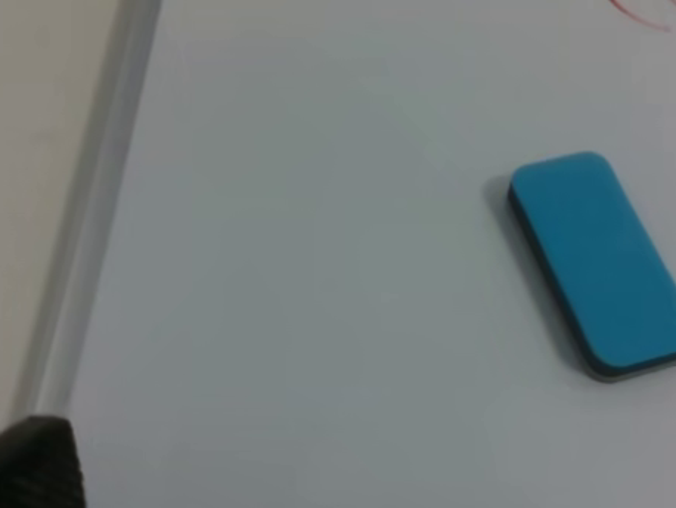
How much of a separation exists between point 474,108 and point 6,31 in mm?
264

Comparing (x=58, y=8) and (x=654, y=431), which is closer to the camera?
(x=654, y=431)

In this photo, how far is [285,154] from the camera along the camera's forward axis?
17.60 inches

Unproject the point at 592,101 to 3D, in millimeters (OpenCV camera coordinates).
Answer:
(130, -78, 454)

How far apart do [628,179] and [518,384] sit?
12.3 cm

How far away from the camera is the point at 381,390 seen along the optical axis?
376 mm

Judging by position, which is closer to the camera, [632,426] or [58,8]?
[632,426]

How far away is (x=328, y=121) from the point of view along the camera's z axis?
0.457 metres

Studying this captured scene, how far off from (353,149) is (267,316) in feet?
0.333

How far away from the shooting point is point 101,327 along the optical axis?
0.395 m

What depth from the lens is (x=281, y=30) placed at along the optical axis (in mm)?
490

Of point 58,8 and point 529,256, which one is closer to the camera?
point 529,256

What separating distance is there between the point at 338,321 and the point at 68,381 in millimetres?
115

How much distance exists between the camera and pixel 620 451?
1.178ft

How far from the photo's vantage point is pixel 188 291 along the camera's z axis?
1.329 ft

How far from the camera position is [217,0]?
19.80 inches

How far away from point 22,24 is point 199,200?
6.78 inches

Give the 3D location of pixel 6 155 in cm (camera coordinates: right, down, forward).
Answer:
(-16.4, -4.8, 45.9)

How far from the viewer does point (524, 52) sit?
473 mm

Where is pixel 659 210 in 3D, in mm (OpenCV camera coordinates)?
(153, -21, 420)

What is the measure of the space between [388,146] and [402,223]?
0.046 m
